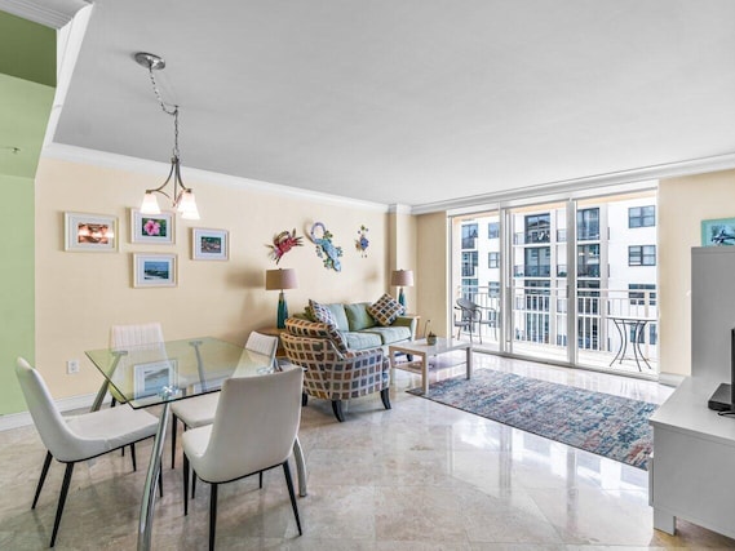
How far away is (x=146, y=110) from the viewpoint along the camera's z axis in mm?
2643

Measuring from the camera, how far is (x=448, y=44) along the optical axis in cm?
193

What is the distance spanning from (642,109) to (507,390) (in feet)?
9.37

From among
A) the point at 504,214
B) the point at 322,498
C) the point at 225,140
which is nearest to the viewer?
the point at 322,498

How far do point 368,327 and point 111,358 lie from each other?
3675 mm

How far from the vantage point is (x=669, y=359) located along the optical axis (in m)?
4.40

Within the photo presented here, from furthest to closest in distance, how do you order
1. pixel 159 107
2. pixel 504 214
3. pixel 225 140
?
1. pixel 504 214
2. pixel 225 140
3. pixel 159 107

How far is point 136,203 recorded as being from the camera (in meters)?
3.79

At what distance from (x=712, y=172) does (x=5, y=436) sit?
702 cm

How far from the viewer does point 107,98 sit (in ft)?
8.04

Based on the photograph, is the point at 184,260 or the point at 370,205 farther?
the point at 370,205

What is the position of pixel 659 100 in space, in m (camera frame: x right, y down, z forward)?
(1.95, -1.18, 2.60)

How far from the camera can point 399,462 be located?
2604 millimetres

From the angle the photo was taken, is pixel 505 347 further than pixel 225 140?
Yes

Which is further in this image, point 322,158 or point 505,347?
point 505,347

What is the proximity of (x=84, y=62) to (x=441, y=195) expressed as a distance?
4604 mm

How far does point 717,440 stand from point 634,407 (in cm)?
218

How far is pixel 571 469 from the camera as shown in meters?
2.57

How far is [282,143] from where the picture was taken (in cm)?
337

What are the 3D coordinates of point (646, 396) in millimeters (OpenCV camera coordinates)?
(2881, 1258, 4014)

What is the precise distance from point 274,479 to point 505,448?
5.59 feet

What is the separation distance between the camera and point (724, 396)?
2.24 m

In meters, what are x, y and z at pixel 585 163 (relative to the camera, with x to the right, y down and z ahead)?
(2.31, -1.19, 4.08)
